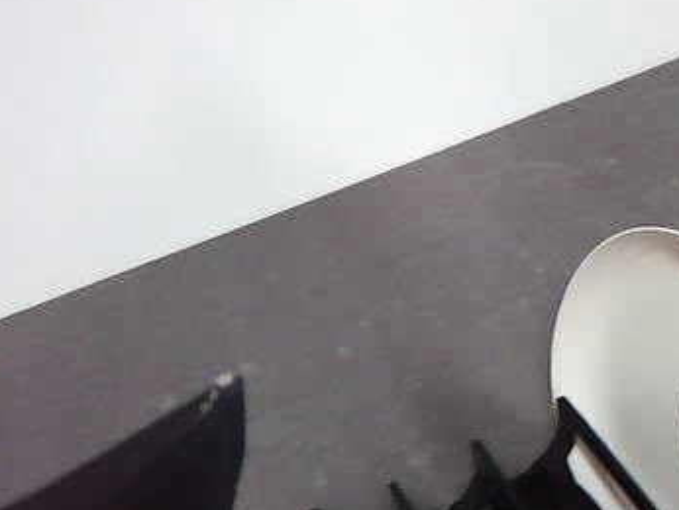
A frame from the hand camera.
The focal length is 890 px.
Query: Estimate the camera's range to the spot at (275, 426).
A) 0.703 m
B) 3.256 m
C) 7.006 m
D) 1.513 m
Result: A
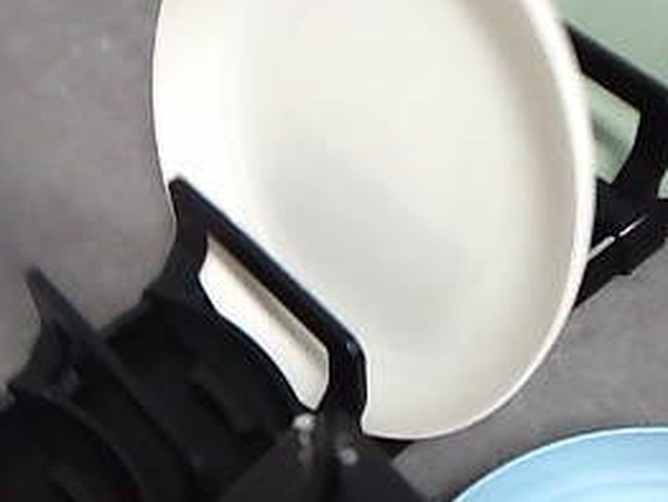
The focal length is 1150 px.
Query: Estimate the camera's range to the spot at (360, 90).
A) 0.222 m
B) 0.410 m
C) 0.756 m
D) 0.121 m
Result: B
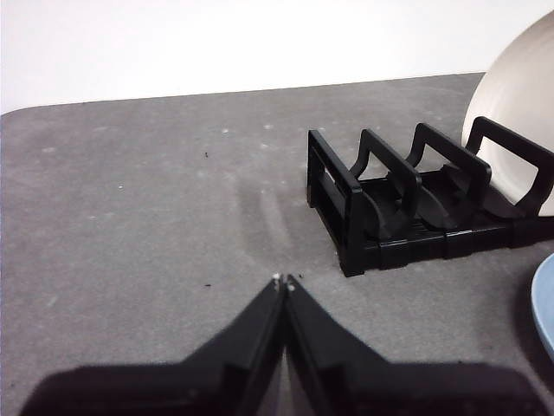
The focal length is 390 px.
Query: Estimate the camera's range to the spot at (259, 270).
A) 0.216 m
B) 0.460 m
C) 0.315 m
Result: C
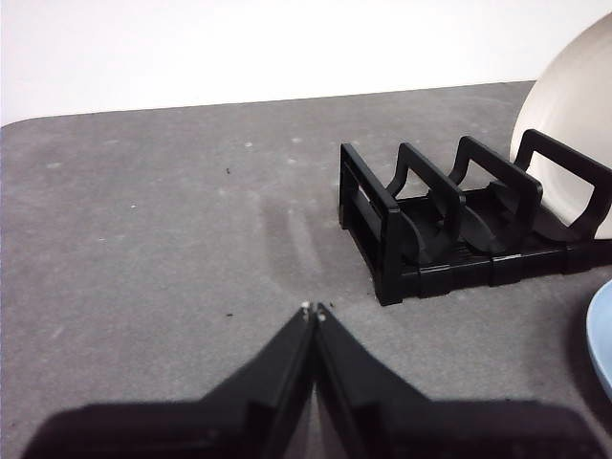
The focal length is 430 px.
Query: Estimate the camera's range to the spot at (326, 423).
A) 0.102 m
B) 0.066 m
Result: A
